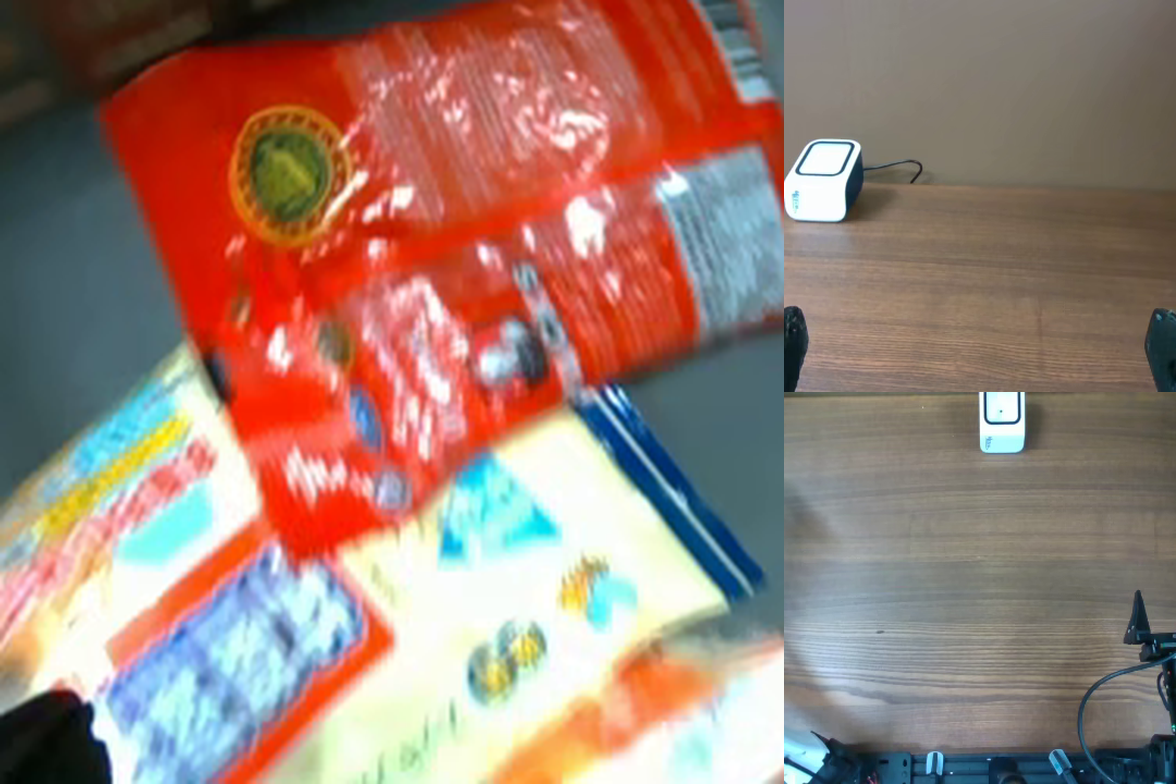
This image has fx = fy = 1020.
Does the gap between the lens and the red packet seen at <472, 217> exceed 11 centimeters?
A. No B. Yes
B. Yes
What's the distance to the spot at pixel <691, 76> from the camera position?
A. 13.7 centimeters B. 23.0 centimeters
B. 23.0 centimeters
How far away does the spot at pixel <426, 782> sit from the point where this was shot?
A. 37.8 centimeters B. 63.8 centimeters C. 22.4 centimeters D. 13.3 centimeters
C. 22.4 centimeters
What's the distance between the red packet seen at <472, 217> and the spot at pixel <691, 76>?
A. 13.3 centimeters B. 6.4 centimeters
B. 6.4 centimeters
How much distance separates the camera from the spot at pixel <220, 717>?
A. 12.9 centimeters B. 38.3 centimeters C. 7.5 centimeters D. 22.2 centimeters
D. 22.2 centimeters
What is the depth value of the spot at pixel <82, 686>?
A. 70.0 centimeters B. 39.3 centimeters C. 22.0 centimeters D. 12.4 centimeters
C. 22.0 centimeters
The spot at pixel <694, 275> — depth?
A. 22.6 centimeters B. 6.7 centimeters C. 12.3 centimeters
A. 22.6 centimeters
